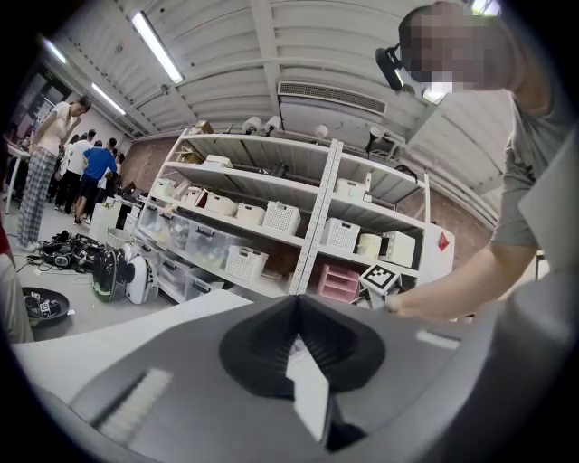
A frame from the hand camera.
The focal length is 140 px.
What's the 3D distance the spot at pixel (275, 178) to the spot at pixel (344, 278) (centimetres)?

~96.2 centimetres

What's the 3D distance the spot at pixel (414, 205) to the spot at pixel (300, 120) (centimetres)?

~206.3 centimetres

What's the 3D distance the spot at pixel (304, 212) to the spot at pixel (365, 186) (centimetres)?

~78.7 centimetres

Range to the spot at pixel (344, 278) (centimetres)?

~95.9 centimetres

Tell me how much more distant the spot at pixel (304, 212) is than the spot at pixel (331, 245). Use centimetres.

~68.1 centimetres

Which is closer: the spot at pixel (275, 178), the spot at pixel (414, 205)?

the spot at pixel (275, 178)

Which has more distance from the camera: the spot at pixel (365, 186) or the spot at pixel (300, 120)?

the spot at pixel (300, 120)

